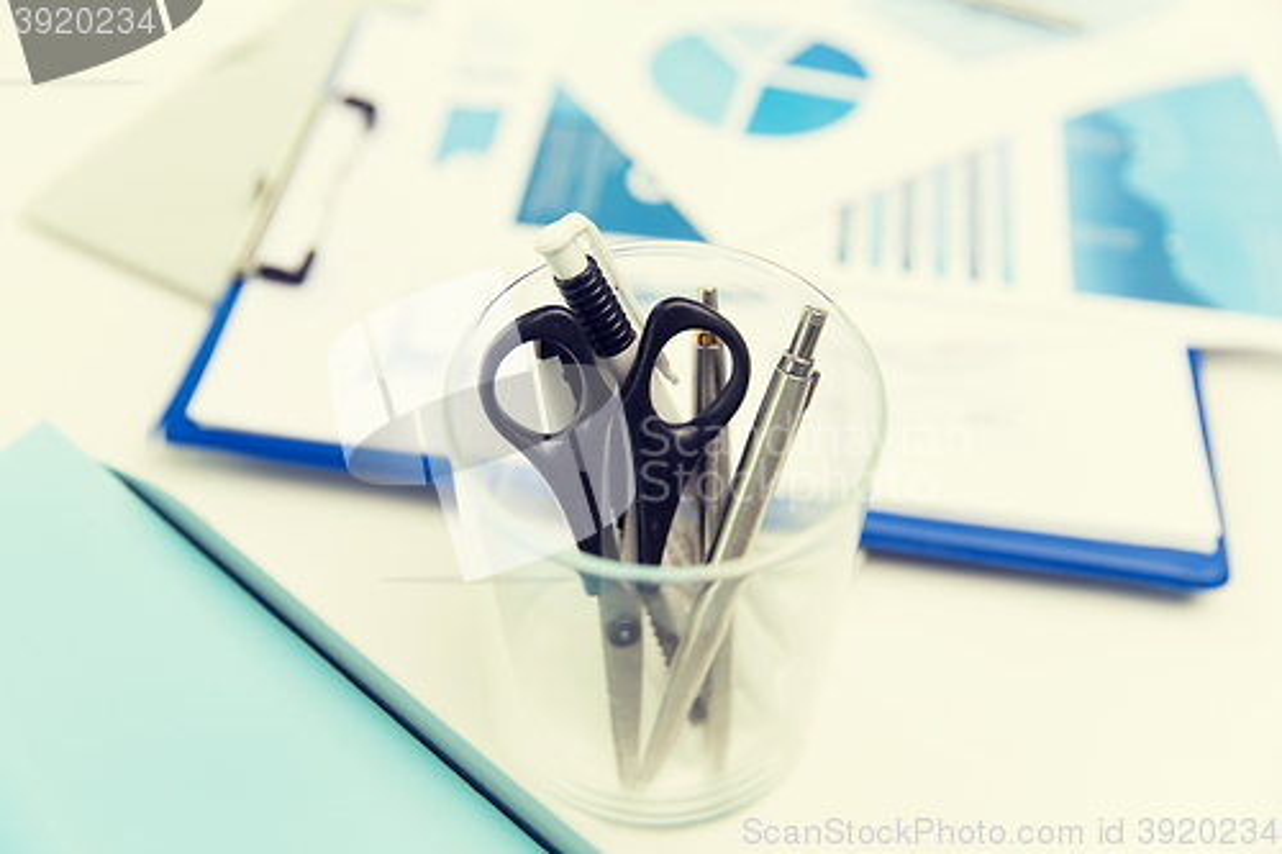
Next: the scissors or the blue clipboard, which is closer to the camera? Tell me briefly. The scissors, it seems.
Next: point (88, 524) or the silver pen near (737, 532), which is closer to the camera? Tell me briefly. The silver pen near (737, 532), it seems.
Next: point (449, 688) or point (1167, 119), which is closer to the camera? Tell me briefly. Point (449, 688), it seems.
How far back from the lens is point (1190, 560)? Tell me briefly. It's about 362 millimeters away.
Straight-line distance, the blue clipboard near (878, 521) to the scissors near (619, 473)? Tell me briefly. I'd say 115 millimeters.
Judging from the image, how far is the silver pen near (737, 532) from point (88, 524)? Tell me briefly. I'd say 173 millimeters.
